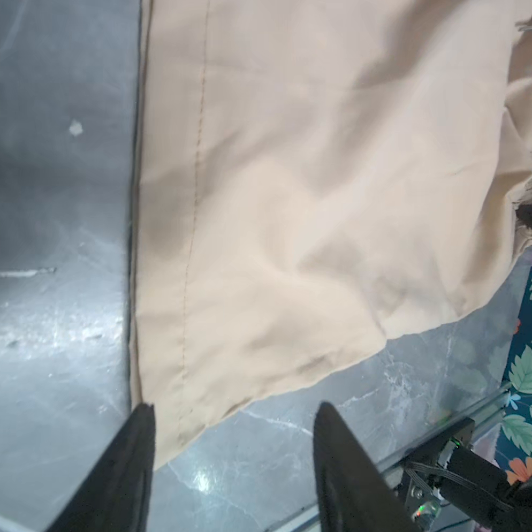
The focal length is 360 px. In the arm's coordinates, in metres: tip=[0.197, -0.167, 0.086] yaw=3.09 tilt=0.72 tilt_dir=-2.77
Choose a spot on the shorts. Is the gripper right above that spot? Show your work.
Shorts: at (278, 173)
Going straight down, the gripper lands at: (118, 319)
Offset right in the image ≈ 0.074 m
Offset up in the image ≈ 0.055 m
Image right, in the arm's axes = (cos(yaw), sin(yaw)) = (cos(3.09), sin(3.09)) = (-0.999, 0.052)
Image up, in the arm's axes = (-sin(yaw), cos(yaw)) = (-0.052, -0.999)
Move = offset right × image right + offset up × image up = 0.074 × (-0.999, 0.052) + 0.055 × (-0.052, -0.999) = (-0.077, -0.051) m
Goal = tip + move = (0.197, -0.167) + (-0.077, -0.051) = (0.120, -0.218) m
Distance to move = √((-0.077)² + (-0.051)²) = 0.092 m
Lined up (within 0.02 m)? 0.092 ≥ 0.02, so no
